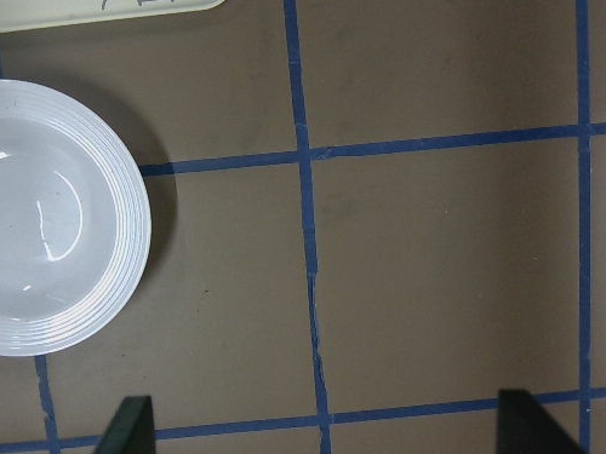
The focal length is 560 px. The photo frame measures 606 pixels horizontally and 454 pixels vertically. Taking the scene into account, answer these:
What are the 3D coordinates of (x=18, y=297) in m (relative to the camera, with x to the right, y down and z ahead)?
(-0.241, 0.060, 0.470)

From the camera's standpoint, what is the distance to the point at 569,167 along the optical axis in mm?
486

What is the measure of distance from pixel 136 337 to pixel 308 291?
0.157 metres

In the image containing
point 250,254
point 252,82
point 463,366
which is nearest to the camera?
point 252,82

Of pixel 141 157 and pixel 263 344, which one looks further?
pixel 263 344

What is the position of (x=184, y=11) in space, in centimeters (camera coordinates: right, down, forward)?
(-9.5, -17.4, 44.0)

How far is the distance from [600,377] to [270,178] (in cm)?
35.2

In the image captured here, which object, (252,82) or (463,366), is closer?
(252,82)

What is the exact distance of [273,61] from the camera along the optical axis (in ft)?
1.491

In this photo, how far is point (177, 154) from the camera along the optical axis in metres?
0.465

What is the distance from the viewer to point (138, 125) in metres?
0.459

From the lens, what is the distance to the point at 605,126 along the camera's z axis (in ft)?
1.575

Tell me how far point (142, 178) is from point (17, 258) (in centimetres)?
13.5

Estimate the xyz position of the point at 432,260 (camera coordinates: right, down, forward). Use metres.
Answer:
(0.113, 0.029, 0.496)

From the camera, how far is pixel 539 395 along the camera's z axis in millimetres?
528

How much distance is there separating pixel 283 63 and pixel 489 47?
0.171 meters

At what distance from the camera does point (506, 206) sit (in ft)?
1.607

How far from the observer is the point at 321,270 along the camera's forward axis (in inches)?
19.39

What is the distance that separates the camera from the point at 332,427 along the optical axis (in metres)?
0.523

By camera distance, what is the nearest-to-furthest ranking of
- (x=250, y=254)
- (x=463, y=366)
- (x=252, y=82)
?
(x=252, y=82) → (x=250, y=254) → (x=463, y=366)

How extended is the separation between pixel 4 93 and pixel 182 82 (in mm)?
137

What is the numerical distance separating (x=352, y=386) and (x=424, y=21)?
324mm
